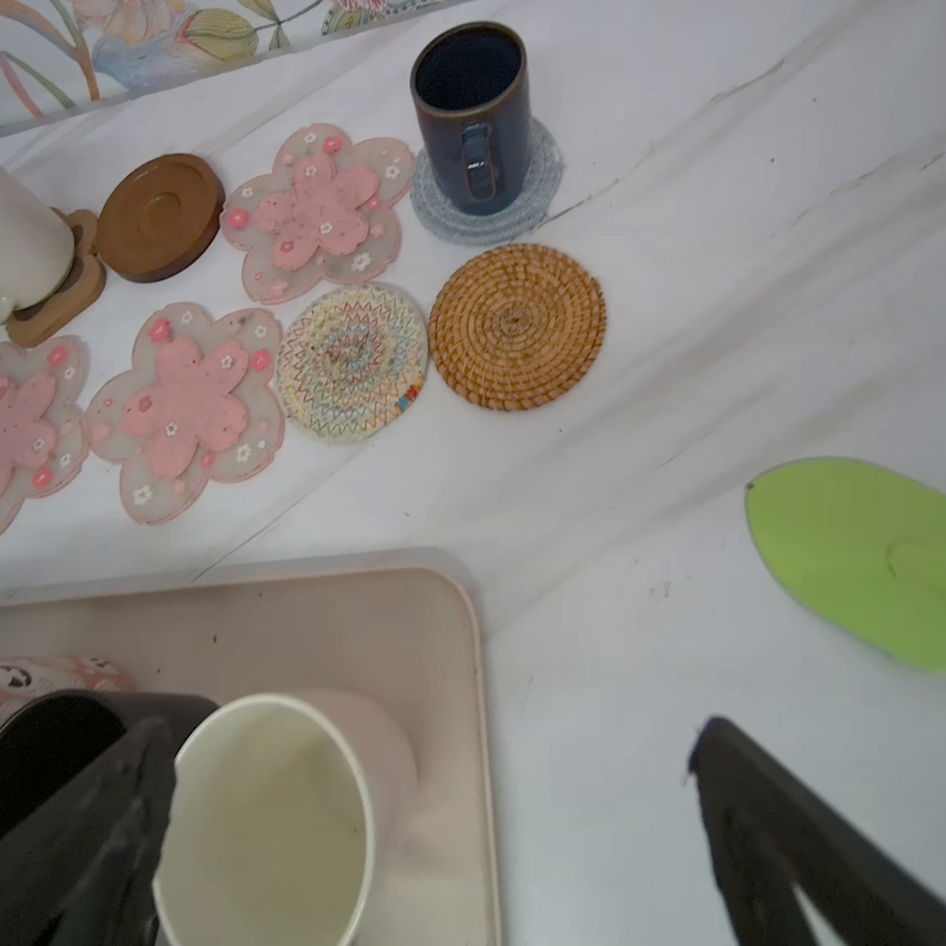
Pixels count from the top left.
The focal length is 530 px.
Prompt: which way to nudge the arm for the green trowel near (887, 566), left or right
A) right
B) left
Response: A) right

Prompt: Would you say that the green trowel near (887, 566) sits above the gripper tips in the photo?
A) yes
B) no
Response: A) yes

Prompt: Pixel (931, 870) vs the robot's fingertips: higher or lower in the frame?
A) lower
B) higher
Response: A) lower

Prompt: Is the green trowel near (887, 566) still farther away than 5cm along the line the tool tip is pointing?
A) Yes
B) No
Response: A) Yes

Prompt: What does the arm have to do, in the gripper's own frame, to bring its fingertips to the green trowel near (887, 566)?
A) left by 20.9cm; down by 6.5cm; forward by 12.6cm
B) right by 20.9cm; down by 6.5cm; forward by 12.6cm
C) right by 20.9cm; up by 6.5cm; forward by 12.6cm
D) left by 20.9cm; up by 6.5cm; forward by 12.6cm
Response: B) right by 20.9cm; down by 6.5cm; forward by 12.6cm

